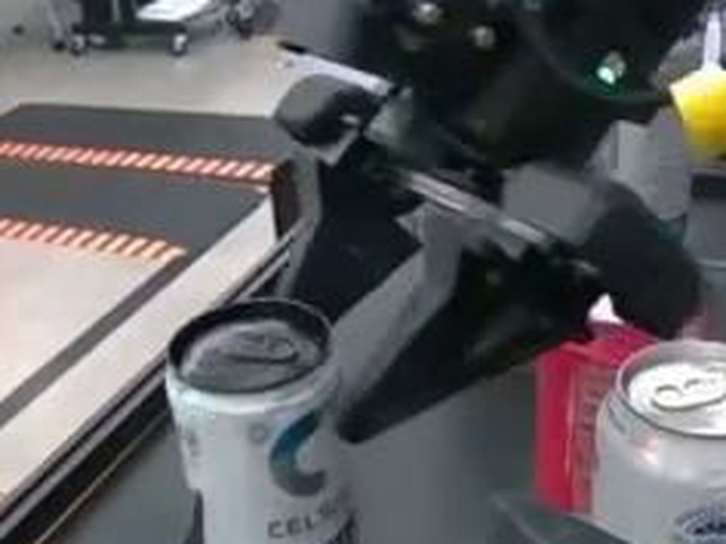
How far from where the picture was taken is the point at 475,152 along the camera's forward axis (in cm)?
30.2

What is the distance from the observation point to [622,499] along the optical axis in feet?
1.08

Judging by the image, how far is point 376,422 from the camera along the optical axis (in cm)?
29.3

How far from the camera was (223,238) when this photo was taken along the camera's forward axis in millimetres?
2696

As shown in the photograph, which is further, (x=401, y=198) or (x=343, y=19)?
(x=401, y=198)

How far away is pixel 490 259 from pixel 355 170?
0.09 meters

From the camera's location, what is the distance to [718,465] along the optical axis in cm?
31.2

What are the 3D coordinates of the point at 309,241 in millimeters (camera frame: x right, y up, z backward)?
(-19, 10, -349)

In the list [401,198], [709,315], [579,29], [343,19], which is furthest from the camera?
[709,315]

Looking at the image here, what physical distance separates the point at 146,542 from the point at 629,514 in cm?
27.1

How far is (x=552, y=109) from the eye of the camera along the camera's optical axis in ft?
0.98

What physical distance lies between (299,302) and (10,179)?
3132 mm

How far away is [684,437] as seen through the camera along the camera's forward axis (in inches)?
12.40

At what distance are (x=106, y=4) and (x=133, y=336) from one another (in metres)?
2.66

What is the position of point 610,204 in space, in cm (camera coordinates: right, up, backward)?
(5.8, 1.5, -24.3)

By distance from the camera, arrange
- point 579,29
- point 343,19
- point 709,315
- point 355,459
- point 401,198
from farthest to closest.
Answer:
1. point 709,315
2. point 355,459
3. point 401,198
4. point 579,29
5. point 343,19

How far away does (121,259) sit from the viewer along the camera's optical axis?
8.685 ft

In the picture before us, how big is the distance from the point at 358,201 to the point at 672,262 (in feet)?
0.42

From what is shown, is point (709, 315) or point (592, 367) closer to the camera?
point (592, 367)

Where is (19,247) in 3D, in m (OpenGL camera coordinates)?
(-0.977, 0.071, -2.776)

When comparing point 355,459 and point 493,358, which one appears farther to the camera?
point 355,459

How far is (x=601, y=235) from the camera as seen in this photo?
0.24 meters

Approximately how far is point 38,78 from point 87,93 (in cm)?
44.5
